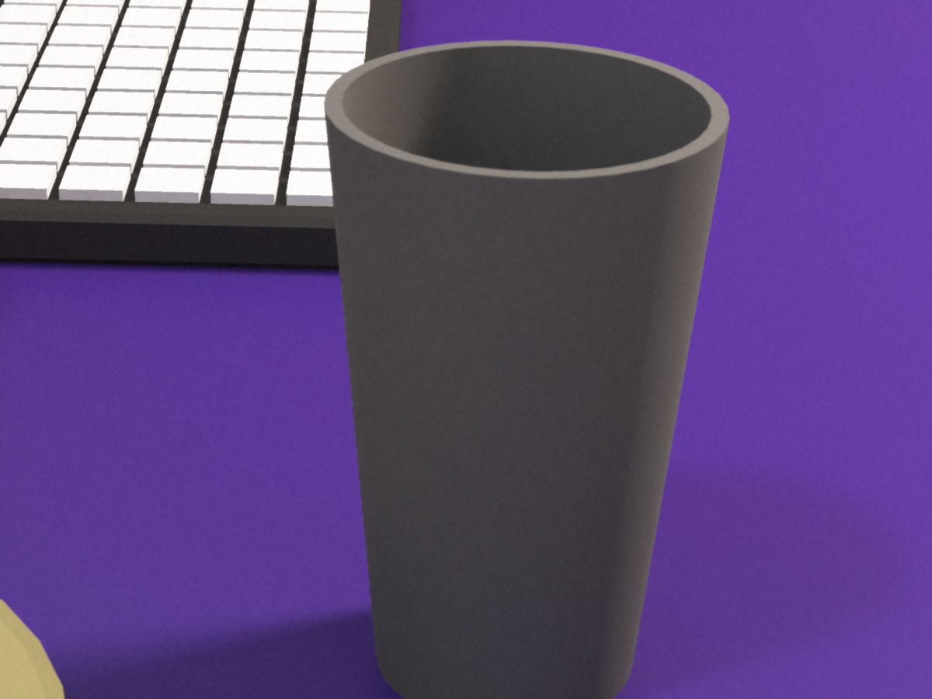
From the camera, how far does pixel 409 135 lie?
0.454 meters

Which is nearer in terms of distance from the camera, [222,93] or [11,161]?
[11,161]

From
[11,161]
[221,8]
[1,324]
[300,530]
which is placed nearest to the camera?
[300,530]

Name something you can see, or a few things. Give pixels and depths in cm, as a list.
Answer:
- cup (516, 349): 41.3 cm

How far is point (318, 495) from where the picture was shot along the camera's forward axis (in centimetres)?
52.9

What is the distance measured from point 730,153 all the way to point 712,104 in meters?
0.291

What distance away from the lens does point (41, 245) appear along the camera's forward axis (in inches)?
24.86

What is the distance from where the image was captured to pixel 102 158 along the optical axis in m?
0.655

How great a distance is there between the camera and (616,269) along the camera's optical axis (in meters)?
0.410

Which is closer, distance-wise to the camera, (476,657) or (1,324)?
(476,657)

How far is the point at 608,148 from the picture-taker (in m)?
0.458

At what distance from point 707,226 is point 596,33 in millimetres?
398

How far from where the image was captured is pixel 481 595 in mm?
439

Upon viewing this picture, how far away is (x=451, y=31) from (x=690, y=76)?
37.6 centimetres

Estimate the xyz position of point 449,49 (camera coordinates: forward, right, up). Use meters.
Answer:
(0.454, -0.003, 0.054)

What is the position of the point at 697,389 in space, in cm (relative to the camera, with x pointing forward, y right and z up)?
(58.0, 5.3, -0.9)

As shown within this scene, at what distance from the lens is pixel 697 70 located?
30.90 inches

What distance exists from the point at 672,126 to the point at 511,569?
0.271ft
